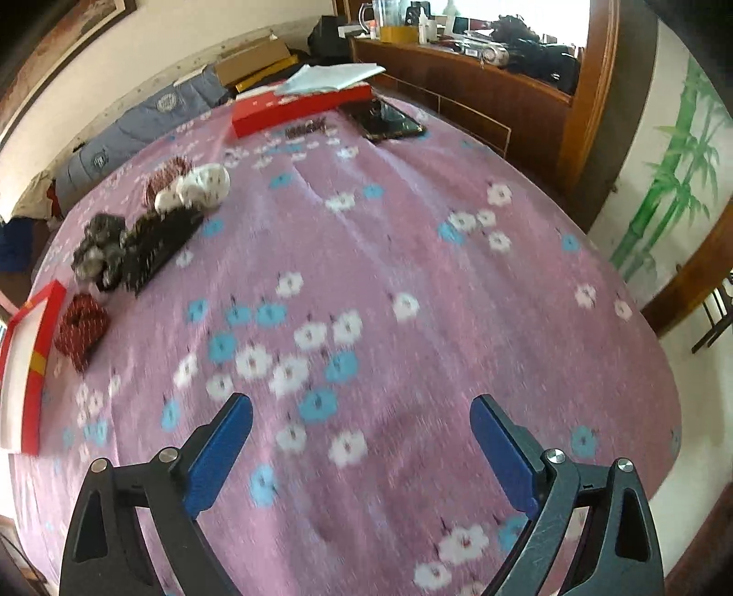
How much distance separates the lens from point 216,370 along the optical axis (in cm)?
17.0

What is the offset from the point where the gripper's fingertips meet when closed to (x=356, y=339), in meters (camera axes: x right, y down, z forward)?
(-0.005, -0.022, 0.045)

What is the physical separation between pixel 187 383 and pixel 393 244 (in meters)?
0.18

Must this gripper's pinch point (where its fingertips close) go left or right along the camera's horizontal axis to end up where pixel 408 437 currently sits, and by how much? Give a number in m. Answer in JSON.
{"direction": "right", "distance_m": 0.024}

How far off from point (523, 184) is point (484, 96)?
0.30m

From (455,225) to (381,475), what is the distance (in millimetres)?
190

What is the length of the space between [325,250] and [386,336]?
8.6cm

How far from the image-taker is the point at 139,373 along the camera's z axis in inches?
6.81

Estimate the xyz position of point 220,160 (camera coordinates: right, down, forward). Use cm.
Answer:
(-20.7, -22.7, 32.6)

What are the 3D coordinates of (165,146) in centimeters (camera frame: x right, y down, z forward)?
(-44.7, -38.5, 43.5)

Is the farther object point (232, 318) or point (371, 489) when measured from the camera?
point (232, 318)

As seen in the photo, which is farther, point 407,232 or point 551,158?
point 551,158

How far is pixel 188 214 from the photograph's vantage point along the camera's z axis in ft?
0.75

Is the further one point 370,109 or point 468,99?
point 468,99

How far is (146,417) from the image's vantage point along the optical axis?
155 millimetres

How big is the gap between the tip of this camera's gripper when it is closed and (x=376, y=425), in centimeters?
3.0

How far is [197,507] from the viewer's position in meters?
0.06

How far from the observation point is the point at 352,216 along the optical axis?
229 mm

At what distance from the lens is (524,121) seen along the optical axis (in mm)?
323

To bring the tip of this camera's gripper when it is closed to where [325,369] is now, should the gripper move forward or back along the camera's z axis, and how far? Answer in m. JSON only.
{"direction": "forward", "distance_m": 0.037}

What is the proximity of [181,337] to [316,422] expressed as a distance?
128 mm

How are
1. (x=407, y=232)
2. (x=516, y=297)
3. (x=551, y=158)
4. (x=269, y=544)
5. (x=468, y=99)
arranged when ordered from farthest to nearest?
(x=468, y=99)
(x=551, y=158)
(x=407, y=232)
(x=516, y=297)
(x=269, y=544)

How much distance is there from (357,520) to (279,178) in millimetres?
314

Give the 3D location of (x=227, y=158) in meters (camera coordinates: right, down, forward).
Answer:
(-0.193, -0.226, 0.324)

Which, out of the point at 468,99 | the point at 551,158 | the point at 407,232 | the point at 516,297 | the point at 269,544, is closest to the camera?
the point at 269,544

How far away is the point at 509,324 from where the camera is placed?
16.7cm

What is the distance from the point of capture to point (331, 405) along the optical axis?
0.15 meters
